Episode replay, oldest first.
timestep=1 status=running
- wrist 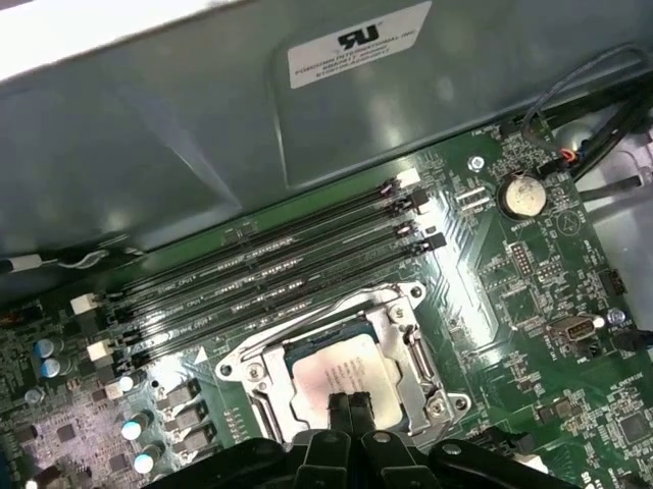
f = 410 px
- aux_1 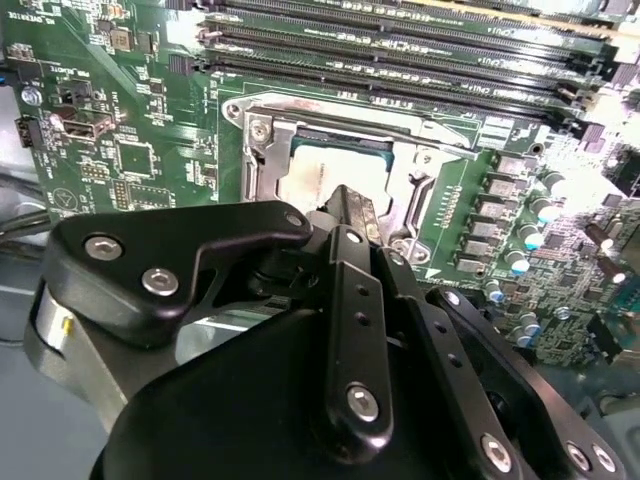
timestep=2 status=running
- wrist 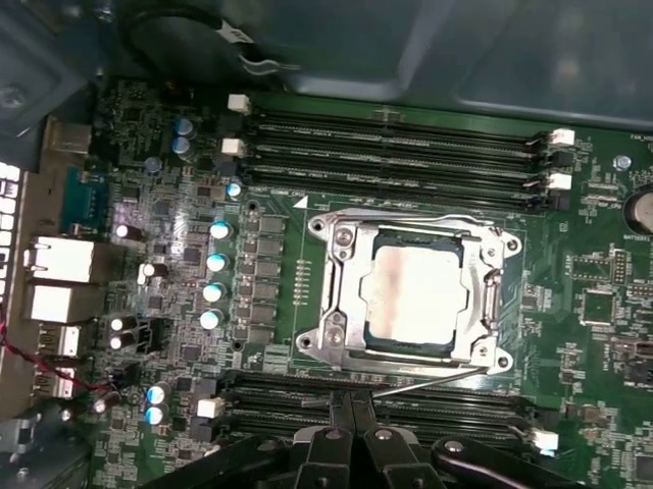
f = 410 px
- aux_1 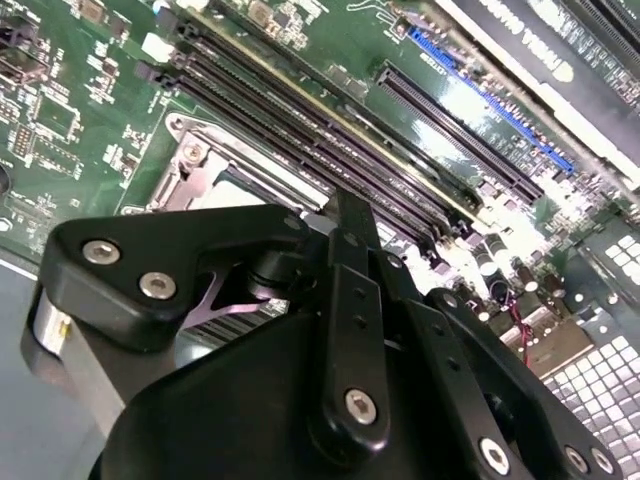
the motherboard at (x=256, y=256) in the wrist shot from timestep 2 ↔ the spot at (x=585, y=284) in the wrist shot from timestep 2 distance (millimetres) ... 162
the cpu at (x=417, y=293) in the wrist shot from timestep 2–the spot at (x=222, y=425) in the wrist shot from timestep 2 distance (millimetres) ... 106
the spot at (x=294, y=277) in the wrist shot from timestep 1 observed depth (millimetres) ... 189
